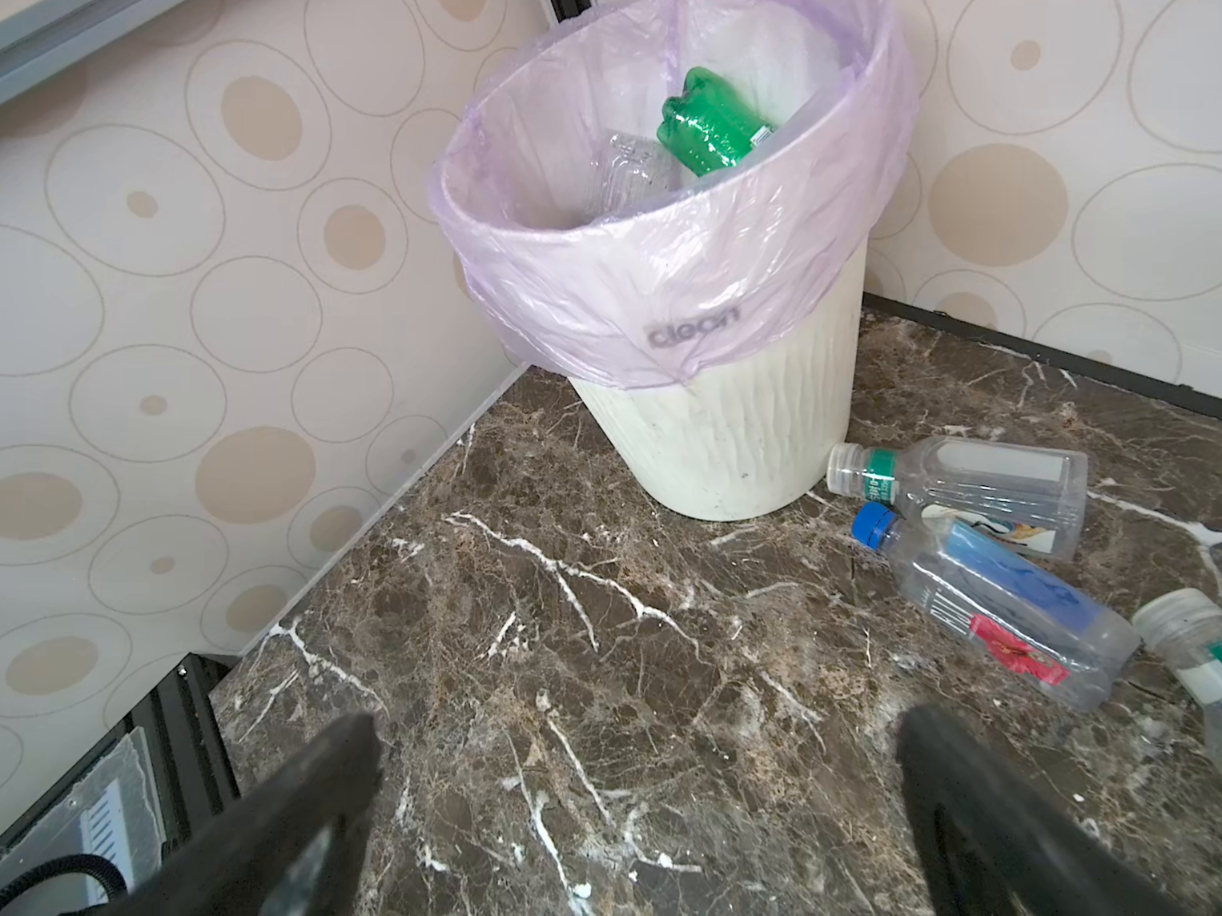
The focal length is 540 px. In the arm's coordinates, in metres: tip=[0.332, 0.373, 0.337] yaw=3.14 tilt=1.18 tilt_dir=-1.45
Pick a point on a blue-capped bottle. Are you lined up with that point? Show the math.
Blue-capped bottle: at (1010, 612)
Spot straight below the gripper: (792, 858)
Gap right in the picture ≈ 0.154 m
Gap up in the picture ≈ 0.104 m
Picture right, in the arm's axes = (cos(yaw), sin(yaw)) = (cos(3.14), sin(3.14)) = (-1.000, 0.002)
Picture up, in the arm's axes = (-sin(yaw), cos(yaw)) = (-0.002, -1.000)
Move = gap right × picture right + gap up × picture up = 0.154 × (-1.000, 0.002) + 0.104 × (-0.002, -1.000) = (-0.154, -0.104) m
New position = tip + move = (0.332, 0.373) + (-0.154, -0.104) = (0.178, 0.269) m
Length of the move = √((-0.154)² + (-0.104)²) = 0.186 m
Lined up (within 0.02 m)? 0.186 ≥ 0.02, so no
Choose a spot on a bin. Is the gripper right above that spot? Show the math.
Bin: at (737, 430)
Spot straight below the gripper: (792, 858)
Gap right in the picture ≈ 0.016 m (measured parallel to the ground, though from here the point appears left of the landing spot)
Gap up in the picture ≈ 0.208 m
Picture right, in the arm's axes = (cos(yaw), sin(yaw)) = (cos(3.14), sin(3.14)) = (-1.000, 0.002)
Picture up, in the arm's axes = (-sin(yaw), cos(yaw)) = (-0.002, -1.000)
Move = gap right × picture right + gap up × picture up = 0.016 × (-1.000, 0.002) + 0.208 × (-0.002, -1.000) = (-0.016, -0.208) m
New position = tip + move = (0.332, 0.373) + (-0.016, -0.208) = (0.316, 0.165) m
Length of the move = √((-0.016)² + (-0.208)²) = 0.209 m
Lined up (within 0.02 m)? 0.209 ≥ 0.02, so no
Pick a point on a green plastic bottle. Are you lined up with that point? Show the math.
Green plastic bottle: at (710, 130)
Spot straight below the gripper: (792, 858)
Gap right in the picture ≈ 0.036 m (measured parallel to the ground, though from here the point appears left of the landing spot)
Gap up in the picture ≈ 0.388 m
Picture right, in the arm's axes = (cos(yaw), sin(yaw)) = (cos(3.14), sin(3.14)) = (-1.000, 0.002)
Picture up, in the arm's axes = (-sin(yaw), cos(yaw)) = (-0.002, -1.000)
Move = gap right × picture right + gap up × picture up = 0.036 × (-1.000, 0.002) + 0.388 × (-0.002, -1.000) = (-0.037, -0.388) m
New position = tip + move = (0.332, 0.373) + (-0.037, -0.388) = (0.295, -0.015) m
Length of the move = √((-0.037)² + (-0.388)²) = 0.390 m
Lined up (within 0.02 m)? 0.390 ≥ 0.02, so no
